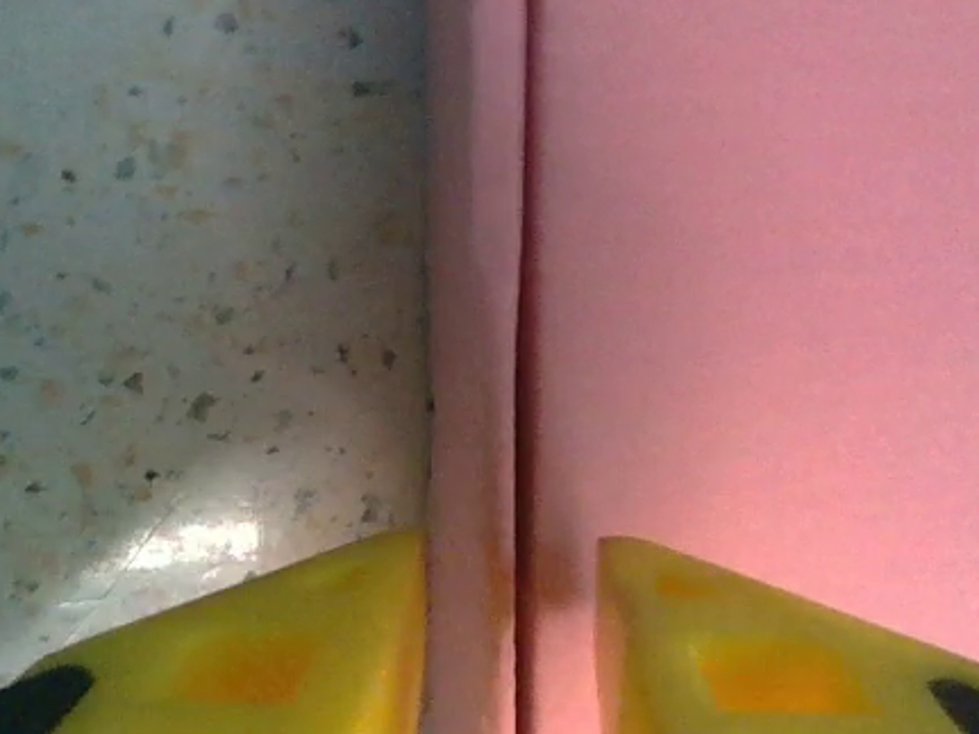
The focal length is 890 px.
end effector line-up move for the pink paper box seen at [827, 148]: 4 cm to the right / 3 cm up.
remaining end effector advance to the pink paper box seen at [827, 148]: 4 cm.
